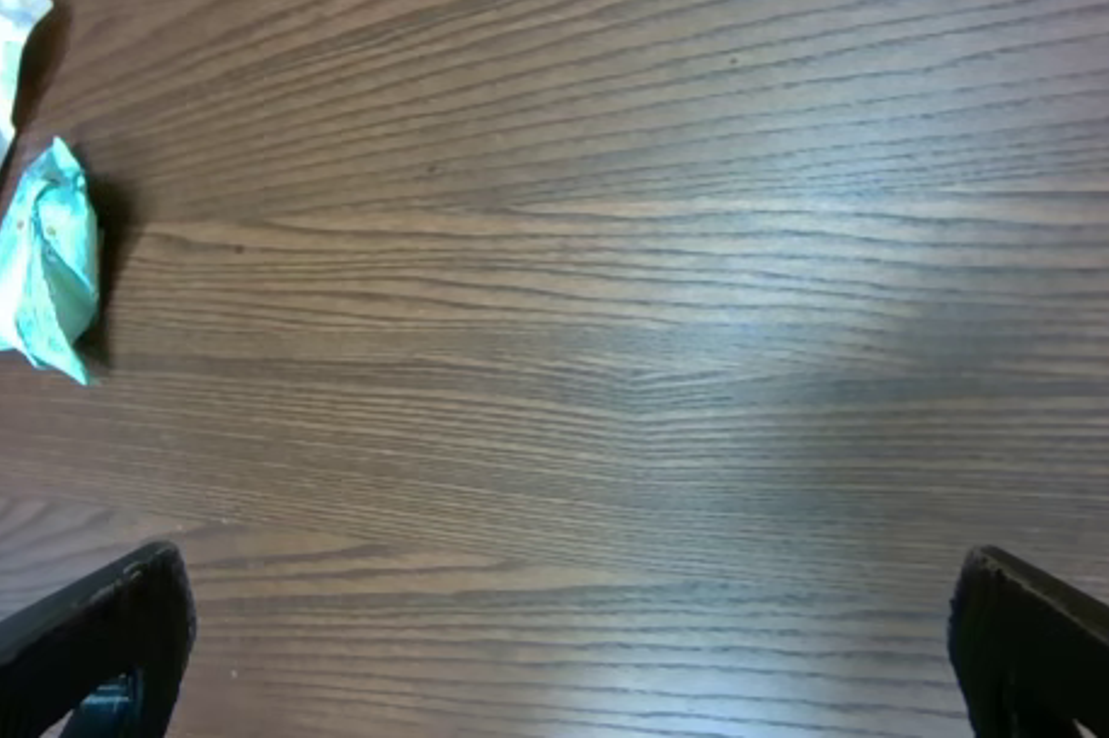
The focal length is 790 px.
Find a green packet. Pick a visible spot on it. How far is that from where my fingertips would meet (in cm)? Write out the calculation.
Where the fingertips would meet: at (564, 587), depth ≈ 9.5 cm
Green packet: at (37, 301), depth ≈ 41.4 cm
Ahead = object depth − fingertip depth = 41.4 − 9.5 = 31.9 cm
Right of the fingertips ≈ -28.1 cm
Down from the fingertips ≈ -3.4 cm
Distance = √(ahead² + right² + down²) = √(31.9² + (-28.1)² + (-3.4)²) = 42.6 cm
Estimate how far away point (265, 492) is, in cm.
41.3
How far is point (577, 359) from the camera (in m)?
0.352
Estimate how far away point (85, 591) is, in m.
0.077
